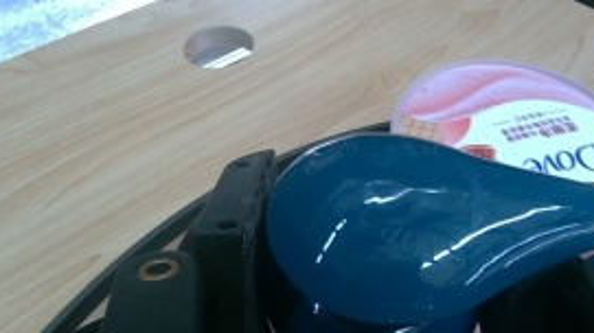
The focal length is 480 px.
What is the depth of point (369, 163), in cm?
8.3
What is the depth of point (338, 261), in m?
0.07
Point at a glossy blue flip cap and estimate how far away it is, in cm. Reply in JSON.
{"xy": [410, 224], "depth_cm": 7.6}
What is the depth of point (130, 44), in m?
0.34
